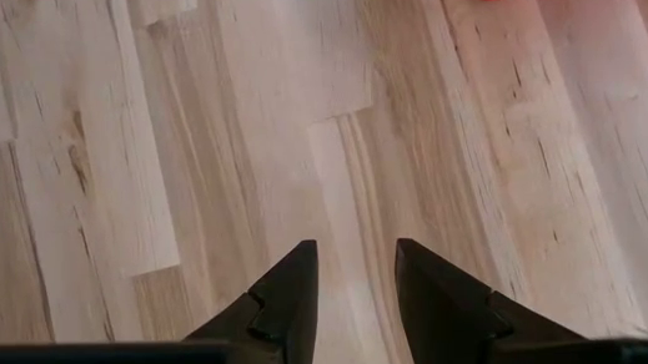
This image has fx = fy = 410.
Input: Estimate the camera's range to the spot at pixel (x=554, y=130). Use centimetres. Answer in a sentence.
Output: Looking through the camera, the spot at pixel (x=554, y=130) is about 20.5 centimetres away.
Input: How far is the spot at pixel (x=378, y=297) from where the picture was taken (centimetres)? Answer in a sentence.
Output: Looking through the camera, the spot at pixel (x=378, y=297) is about 21.2 centimetres away.
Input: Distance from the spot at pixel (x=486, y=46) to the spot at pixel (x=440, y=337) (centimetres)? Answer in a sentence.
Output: As the crow flies, the spot at pixel (x=440, y=337) to the spot at pixel (x=486, y=46) is 18.4 centimetres.
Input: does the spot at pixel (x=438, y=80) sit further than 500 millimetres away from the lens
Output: no
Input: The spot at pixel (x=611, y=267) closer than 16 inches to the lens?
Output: yes
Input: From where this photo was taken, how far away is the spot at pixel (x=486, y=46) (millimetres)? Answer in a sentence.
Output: From the lens, the spot at pixel (x=486, y=46) is about 214 millimetres away.
